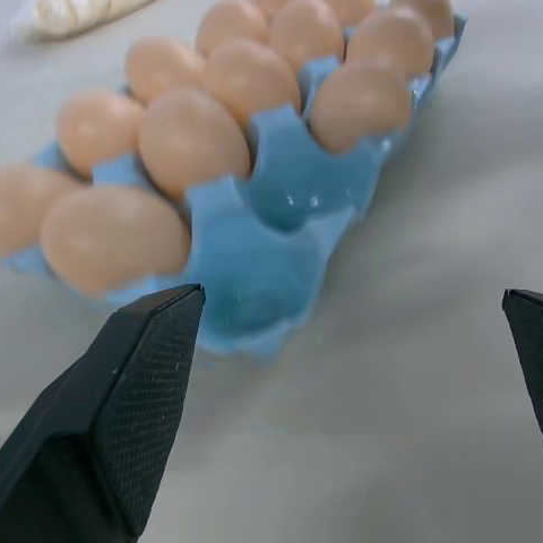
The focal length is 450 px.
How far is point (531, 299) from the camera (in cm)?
9.2
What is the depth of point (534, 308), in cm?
8.9
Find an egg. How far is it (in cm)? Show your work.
Location: (111, 236)
Edges: (47, 257), (179, 216)
Size in the image = sqrt((179 - 47)^2 + (257 - 216)^2) = 138 px
Actual size ≈ 4.1 cm
Depth = focal length * actual size / size in the image = 450 * 4.1 / 138 = 13.4 cm
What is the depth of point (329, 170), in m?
0.155
